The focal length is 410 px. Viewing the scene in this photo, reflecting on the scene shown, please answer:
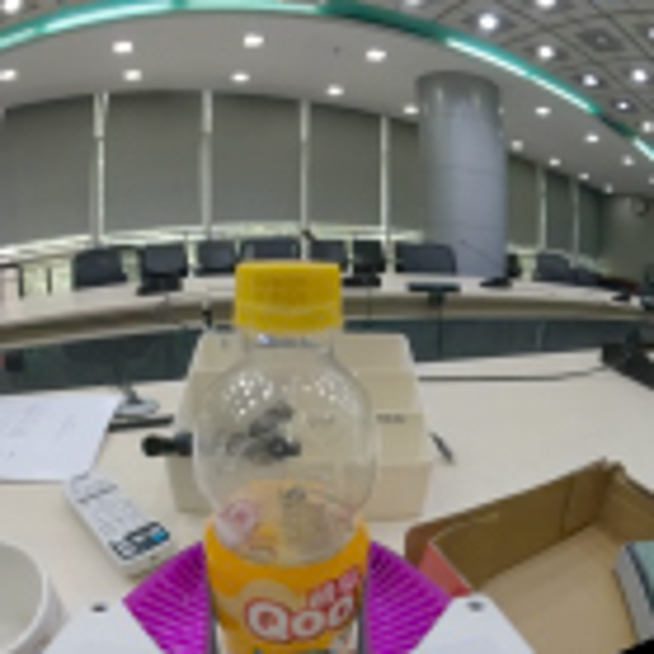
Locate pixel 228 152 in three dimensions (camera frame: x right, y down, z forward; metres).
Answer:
(-1.231, -2.336, 4.985)

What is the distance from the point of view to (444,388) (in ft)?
2.072

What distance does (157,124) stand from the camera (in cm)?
444.8

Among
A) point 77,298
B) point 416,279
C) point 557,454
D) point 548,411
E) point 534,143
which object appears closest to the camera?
point 557,454

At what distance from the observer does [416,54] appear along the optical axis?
3.453m

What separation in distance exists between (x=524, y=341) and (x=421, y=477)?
7.311ft

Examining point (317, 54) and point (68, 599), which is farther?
point (317, 54)

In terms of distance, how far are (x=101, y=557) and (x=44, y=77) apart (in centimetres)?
480.7

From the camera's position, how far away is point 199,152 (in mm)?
4799

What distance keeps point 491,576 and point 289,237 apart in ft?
16.972

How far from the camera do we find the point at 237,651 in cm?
11.9

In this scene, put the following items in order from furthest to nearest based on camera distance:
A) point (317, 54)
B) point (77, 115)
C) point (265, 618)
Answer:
1. point (77, 115)
2. point (317, 54)
3. point (265, 618)

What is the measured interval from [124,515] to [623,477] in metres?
0.417

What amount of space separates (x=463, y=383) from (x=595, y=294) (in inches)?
111.80

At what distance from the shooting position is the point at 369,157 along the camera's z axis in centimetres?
595.2

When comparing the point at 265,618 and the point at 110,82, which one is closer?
the point at 265,618

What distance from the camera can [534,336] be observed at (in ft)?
7.450

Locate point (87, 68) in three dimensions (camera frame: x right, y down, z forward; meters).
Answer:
(-2.343, -2.844, 3.055)

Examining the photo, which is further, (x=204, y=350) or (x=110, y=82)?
(x=110, y=82)

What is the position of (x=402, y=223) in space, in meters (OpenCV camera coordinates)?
(1.225, -1.688, 6.442)

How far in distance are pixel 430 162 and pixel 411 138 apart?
2359mm

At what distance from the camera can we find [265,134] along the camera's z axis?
5.168m

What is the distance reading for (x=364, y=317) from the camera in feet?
5.865
